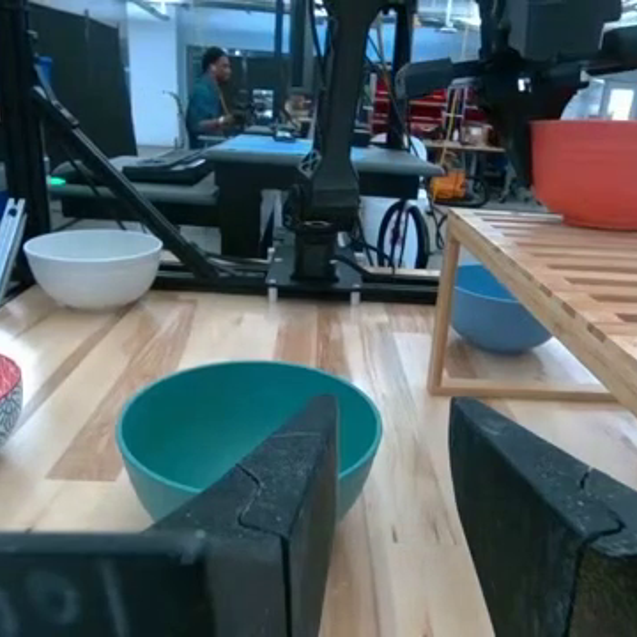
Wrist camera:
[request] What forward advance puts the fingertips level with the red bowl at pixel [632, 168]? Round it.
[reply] Around 26cm.
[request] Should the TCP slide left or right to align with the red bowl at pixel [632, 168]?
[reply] Right.
